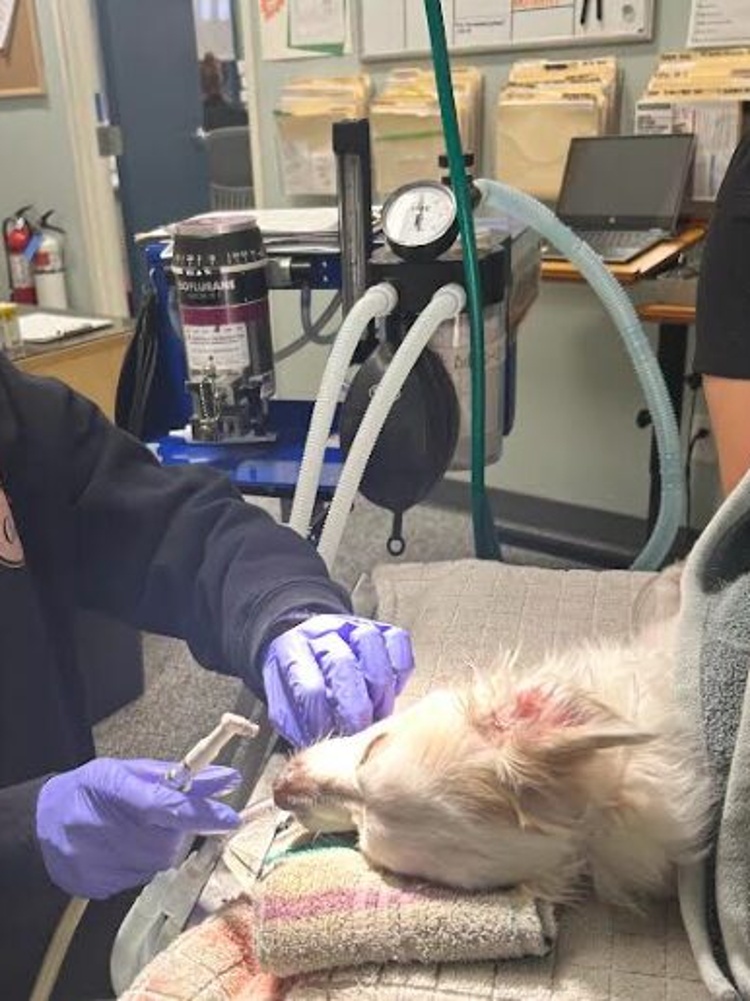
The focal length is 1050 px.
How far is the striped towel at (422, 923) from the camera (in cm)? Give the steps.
Edge pixels: (254, 930), (551, 908)
True size ≈ 24.5 cm
Size in pixels = √((551 − 254)² + (930 − 908)²) = 298 px
Depth = focal length × true size ÷ size in pixels = 1050 × 24.5 ÷ 298 = 86.3 cm
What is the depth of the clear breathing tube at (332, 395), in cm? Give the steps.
Edge pixels: (382, 283), (289, 524)
True size ≈ 39.6 cm
Size in pixels = √((382 − 289)² + (524 − 283)²) = 258 px
Depth = focal length × true size ÷ size in pixels = 1050 × 39.6 ÷ 258 = 161.2 cm
